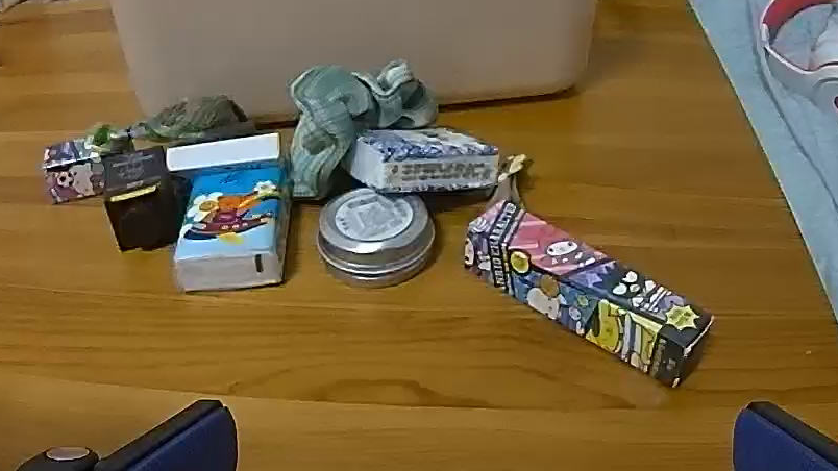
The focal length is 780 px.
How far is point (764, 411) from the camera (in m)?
0.126
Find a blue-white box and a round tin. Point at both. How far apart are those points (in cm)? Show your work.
Blue-white box: pixel (424, 162), depth ≈ 35.3 cm
Round tin: pixel (376, 236), depth ≈ 33.3 cm
Difference across the image ≈ 3.8 cm
Depth difference = 35.3 − 33.3 = 2.0 cm
Total distance = √(difference across the image² + depth difference²) = √(3.8² + 2.0²) = 4.3 cm
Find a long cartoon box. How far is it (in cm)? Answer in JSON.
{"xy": [591, 293], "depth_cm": 30.6}
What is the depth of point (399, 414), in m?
0.286
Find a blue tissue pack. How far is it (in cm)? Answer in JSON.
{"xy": [231, 241], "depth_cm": 32.5}
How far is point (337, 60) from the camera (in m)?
0.407
